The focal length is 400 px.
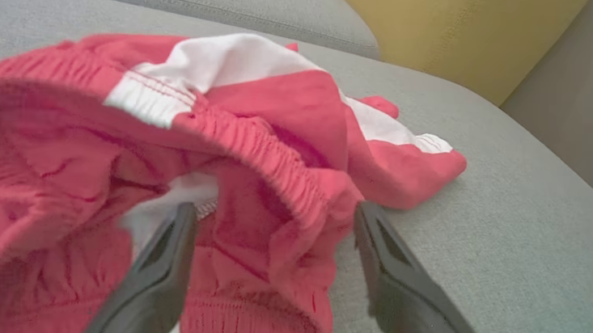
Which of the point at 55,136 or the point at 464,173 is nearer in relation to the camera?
the point at 55,136

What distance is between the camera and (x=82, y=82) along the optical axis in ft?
0.339

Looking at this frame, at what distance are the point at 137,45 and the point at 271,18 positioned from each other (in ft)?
1.690

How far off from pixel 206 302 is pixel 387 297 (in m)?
0.091

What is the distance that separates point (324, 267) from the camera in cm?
16.4

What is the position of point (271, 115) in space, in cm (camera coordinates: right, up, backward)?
(-0.9, 1.9, -14.5)

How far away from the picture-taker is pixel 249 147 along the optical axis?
0.382 feet

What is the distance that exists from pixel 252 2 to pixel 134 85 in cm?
53.4

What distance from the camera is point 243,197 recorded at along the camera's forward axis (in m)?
0.139

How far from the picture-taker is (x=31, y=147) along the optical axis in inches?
4.43

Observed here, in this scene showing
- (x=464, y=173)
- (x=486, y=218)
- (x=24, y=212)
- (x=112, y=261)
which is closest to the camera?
(x=24, y=212)

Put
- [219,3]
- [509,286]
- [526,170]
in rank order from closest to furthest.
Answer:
[509,286], [526,170], [219,3]

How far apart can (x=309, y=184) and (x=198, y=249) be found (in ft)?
0.185

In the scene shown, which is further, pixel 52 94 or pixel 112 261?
pixel 112 261

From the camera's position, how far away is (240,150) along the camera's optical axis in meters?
0.115

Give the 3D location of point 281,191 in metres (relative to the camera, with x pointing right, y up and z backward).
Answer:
(-0.005, -0.007, -0.118)

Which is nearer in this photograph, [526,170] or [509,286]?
[509,286]

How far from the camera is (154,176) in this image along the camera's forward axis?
13.7 cm

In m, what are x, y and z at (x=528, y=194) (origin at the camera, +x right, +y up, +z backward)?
(0.220, -0.027, -0.383)

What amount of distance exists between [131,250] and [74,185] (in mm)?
44

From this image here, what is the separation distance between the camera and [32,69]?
0.328 ft

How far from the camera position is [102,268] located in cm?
13.9

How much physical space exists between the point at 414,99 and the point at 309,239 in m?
0.353
